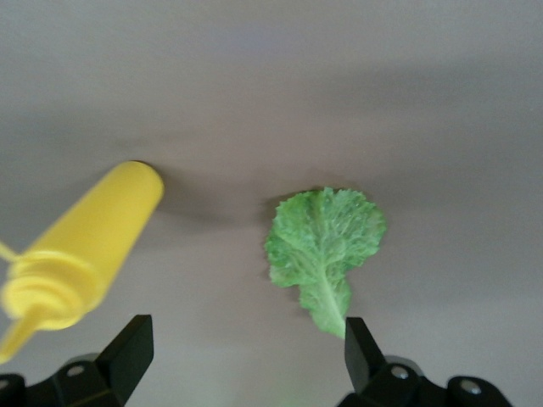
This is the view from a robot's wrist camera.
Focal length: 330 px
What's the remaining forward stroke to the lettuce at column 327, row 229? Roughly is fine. About 141 mm.
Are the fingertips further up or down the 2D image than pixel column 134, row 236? Down.
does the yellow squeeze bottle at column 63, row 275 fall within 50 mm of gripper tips No.
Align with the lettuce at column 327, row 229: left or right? Right.
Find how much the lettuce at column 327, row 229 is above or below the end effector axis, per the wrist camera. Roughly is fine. 21 mm up.
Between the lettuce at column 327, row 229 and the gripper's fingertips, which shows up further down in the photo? The gripper's fingertips.
